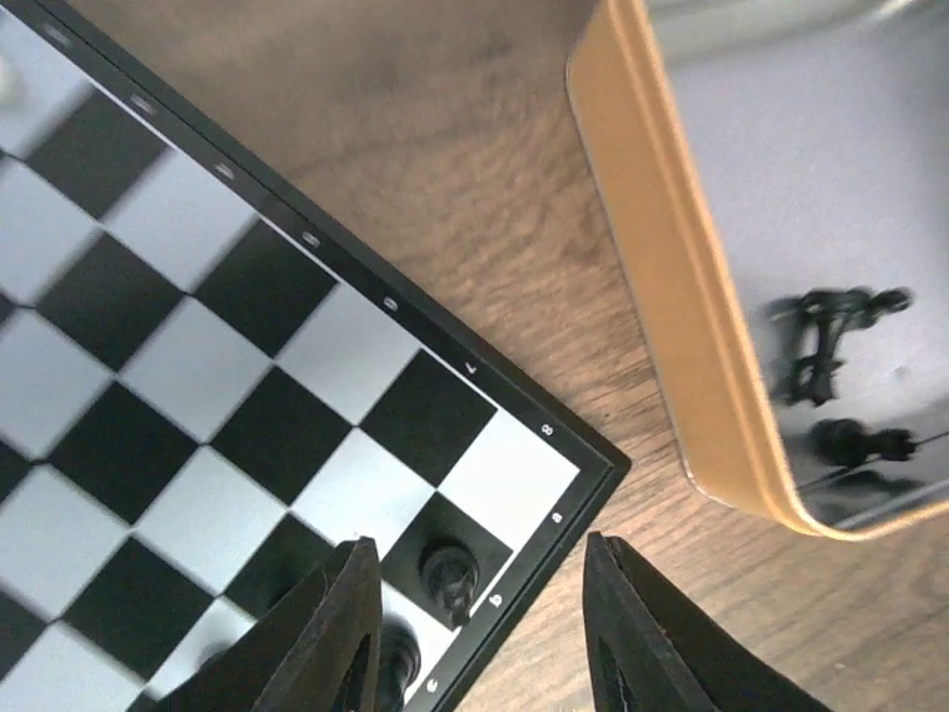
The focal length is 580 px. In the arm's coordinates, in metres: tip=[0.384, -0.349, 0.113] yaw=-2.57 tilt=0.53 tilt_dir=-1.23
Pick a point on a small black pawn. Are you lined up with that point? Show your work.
Small black pawn: pixel (450, 571)
Where the gripper would land: (445, 496)
Error right in the image ≈ 0.001 m
Error up in the image ≈ -0.022 m
Image right, in the arm's axes = (cos(yaw), sin(yaw)) = (cos(-2.57), sin(-2.57)) = (-0.841, -0.541)
Image up, in the arm's axes = (-sin(yaw), cos(yaw)) = (0.541, -0.841)
Move = error right × image right + error up × image up = 0.001 × (-0.841, -0.541) + (-0.022) × (0.541, -0.841) = (-0.013, 0.018) m
Target = tip + move = (0.384, -0.349) + (-0.013, 0.018) = (0.371, -0.331) m
Length of the move = √((-0.013)² + 0.018²) = 0.022 m
Lined up (within 0.02 m)? 0.022 ≥ 0.02, so no
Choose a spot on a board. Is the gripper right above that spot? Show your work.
Board: pixel (235, 399)
Where the gripper would land: (445, 496)
Error right in the image ≈ -0.064 m
Error up in the image ≈ 0.030 m
Image right, in the arm's axes = (cos(yaw), sin(yaw)) = (cos(-2.57), sin(-2.57)) = (-0.841, -0.541)
Image up, in the arm's axes = (-sin(yaw), cos(yaw)) = (0.541, -0.841)
Move = error right × image right + error up × image up = -0.064 × (-0.841, -0.541) + 0.030 × (0.541, -0.841) = (0.070, 0.009) m
Target = tip + move = (0.384, -0.349) + (0.070, 0.009) = (0.454, -0.340) m
Length of the move = √(0.070² + 0.009²) = 0.071 m
Lined up (within 0.02 m)? 0.071 ≥ 0.02, so no
